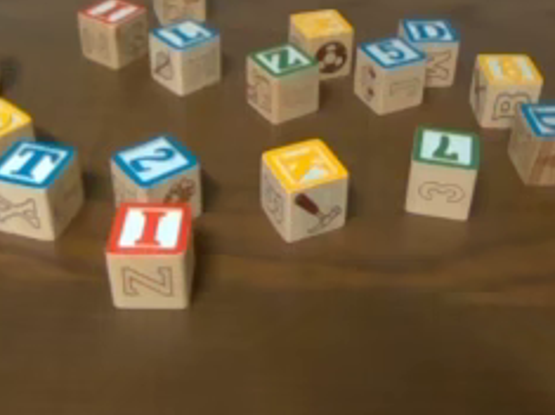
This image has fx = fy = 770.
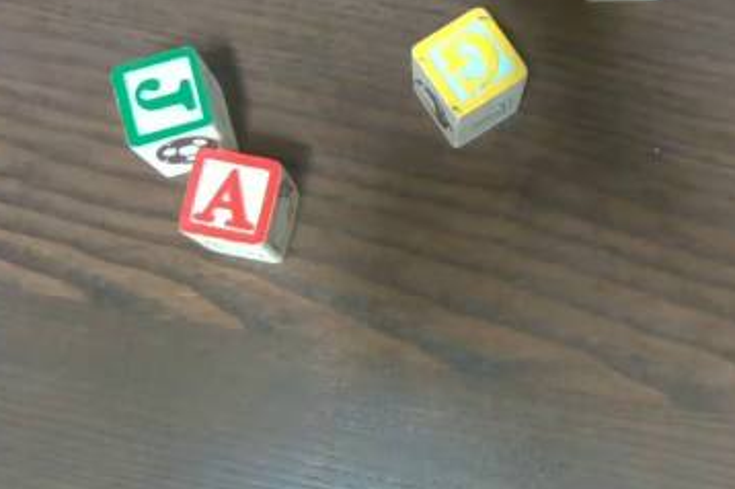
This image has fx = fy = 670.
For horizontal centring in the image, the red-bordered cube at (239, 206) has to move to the right.
